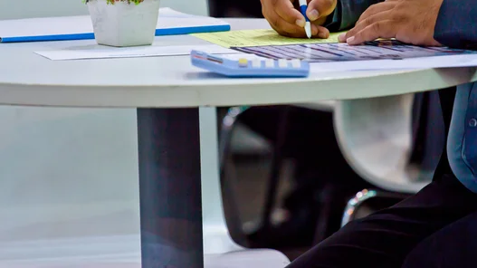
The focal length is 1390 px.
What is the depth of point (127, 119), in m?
2.569
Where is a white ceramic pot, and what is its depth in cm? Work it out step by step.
Location: (125, 22)
Edges: (92, 23), (157, 21)
Apparent size = √((157 − 92)² + (23 − 21)²) = 65 px
True size ≈ 9.5 cm
Distance = focal length × true size / apparent size = 1390 × 9.5 / 65 = 203.2 cm
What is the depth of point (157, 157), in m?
1.990
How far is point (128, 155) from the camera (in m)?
2.562
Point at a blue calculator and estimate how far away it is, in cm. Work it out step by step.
Location: (250, 66)
Edges: (191, 61), (309, 71)
Apparent size = √((309 − 191)² + (71 − 61)²) = 118 px
True size ≈ 14.6 cm
Distance = focal length × true size / apparent size = 1390 × 14.6 / 118 = 172.0 cm
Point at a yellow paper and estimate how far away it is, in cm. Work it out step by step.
Location: (258, 38)
Edges: (193, 34), (336, 40)
Apparent size = √((336 − 193)² + (40 − 34)²) = 143 px
True size ≈ 21.9 cm
Distance = focal length × true size / apparent size = 1390 × 21.9 / 143 = 212.9 cm
